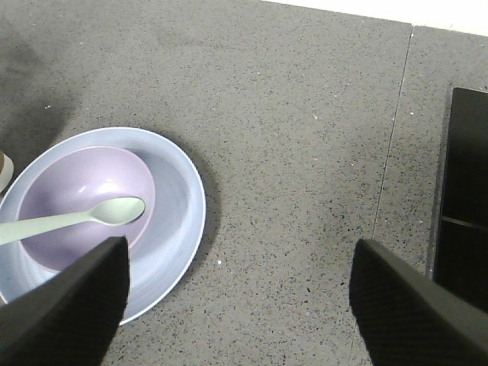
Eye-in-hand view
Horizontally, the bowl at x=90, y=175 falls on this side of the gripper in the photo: left
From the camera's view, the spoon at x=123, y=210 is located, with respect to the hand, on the left.
